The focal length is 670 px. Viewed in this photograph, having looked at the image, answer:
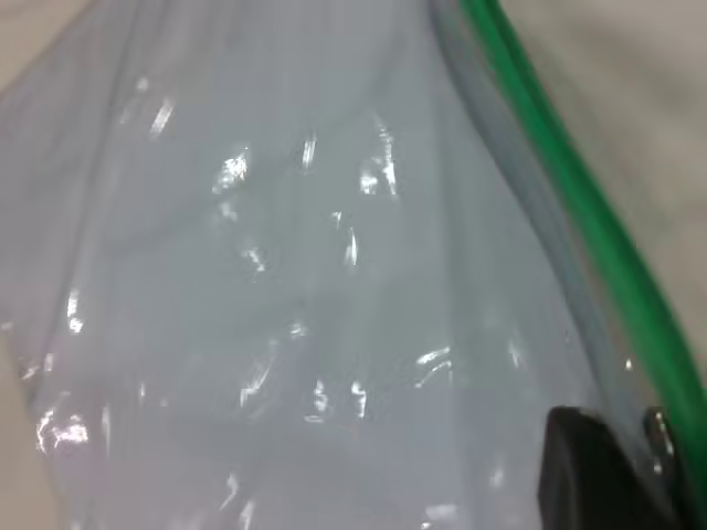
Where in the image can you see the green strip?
(597, 220)

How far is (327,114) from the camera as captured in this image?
0.24 meters

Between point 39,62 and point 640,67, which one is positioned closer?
point 640,67

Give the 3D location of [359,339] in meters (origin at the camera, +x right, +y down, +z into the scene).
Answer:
(0.004, 0.022, 0.213)

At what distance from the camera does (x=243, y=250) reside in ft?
0.80

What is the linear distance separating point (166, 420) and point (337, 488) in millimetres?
72

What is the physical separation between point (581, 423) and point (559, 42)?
138 mm

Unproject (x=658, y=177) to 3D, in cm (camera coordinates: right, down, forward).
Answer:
(8.8, -2.7, 19.2)

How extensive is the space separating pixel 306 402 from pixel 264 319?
0.111ft

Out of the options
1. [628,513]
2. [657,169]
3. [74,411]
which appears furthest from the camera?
[74,411]

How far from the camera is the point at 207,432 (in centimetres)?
23.3

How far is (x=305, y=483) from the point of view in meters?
0.21

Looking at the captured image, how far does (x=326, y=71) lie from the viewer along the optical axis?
0.24m

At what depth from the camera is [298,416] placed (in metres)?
0.22

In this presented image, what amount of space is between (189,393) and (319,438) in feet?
0.18

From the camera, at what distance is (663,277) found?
0.617 feet

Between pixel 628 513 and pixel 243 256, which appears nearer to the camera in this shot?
pixel 628 513

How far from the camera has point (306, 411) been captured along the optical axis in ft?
0.71
